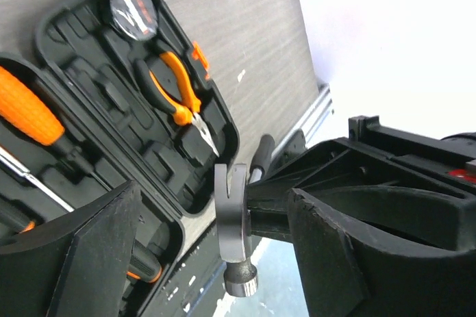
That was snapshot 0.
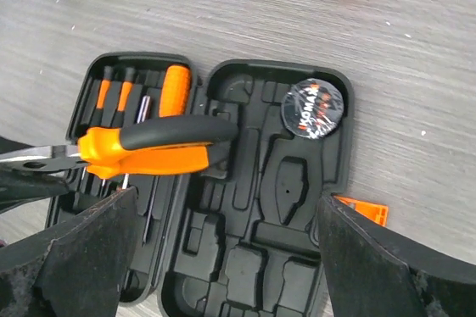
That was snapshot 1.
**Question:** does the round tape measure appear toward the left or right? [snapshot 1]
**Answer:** right

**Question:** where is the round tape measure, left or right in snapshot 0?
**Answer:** left

